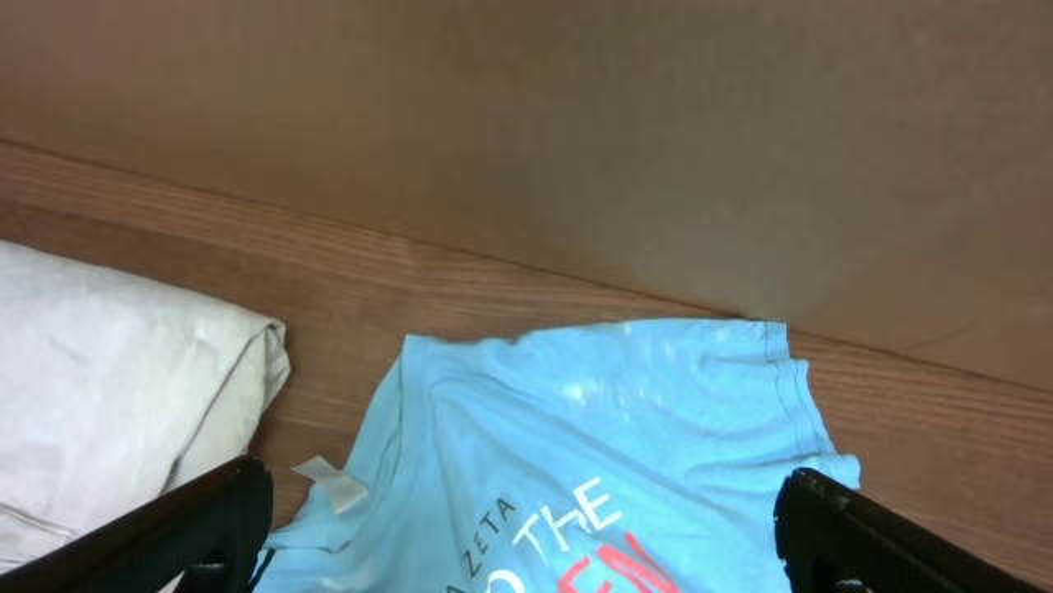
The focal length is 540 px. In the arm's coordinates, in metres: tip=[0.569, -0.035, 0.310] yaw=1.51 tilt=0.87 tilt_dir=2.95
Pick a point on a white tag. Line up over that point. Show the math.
White tag: at (341, 488)
Spot straight below the gripper: (457, 513)
Offset right in the picture: about -0.082 m
Offset up in the picture: about 0.015 m
Picture right, in the arm's axes = (cos(yaw), sin(yaw)) = (cos(1.51), sin(1.51)) = (0.061, 0.998)
Picture up, in the arm's axes = (-sin(yaw), cos(yaw)) = (-0.998, 0.061)
Move = offset right * picture right + offset up * picture up = -0.082 * (0.061, 0.998) + 0.015 * (-0.998, 0.061) = (-0.020, -0.081) m
New position = tip + move = (0.569, -0.035) + (-0.020, -0.081) = (0.549, -0.116) m
Distance to move = sqrt((-0.020)^2 + (-0.081)^2) = 0.083 m
Already lined up (within 0.02 m)? 0.083 >= 0.02, so no
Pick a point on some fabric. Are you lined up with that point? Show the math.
Fabric: at (576, 455)
Spot straight below the gripper: (457, 513)
Offset right in the picture: about 0.087 m
Offset up in the picture: about 0.042 m
Picture right, in the arm's axes = (cos(yaw), sin(yaw)) = (cos(1.51), sin(1.51)) = (0.061, 0.998)
Picture up, in the arm's axes = (-sin(yaw), cos(yaw)) = (-0.998, 0.061)
Move = offset right * picture right + offset up * picture up = 0.087 * (0.061, 0.998) + 0.042 * (-0.998, 0.061) = (-0.037, 0.089) m
New position = tip + move = (0.569, -0.035) + (-0.037, 0.089) = (0.532, 0.054) m
Distance to move = sqrt((-0.037)^2 + 0.089^2) = 0.096 m
Lined up (within 0.02 m)? 0.096 >= 0.02, so no
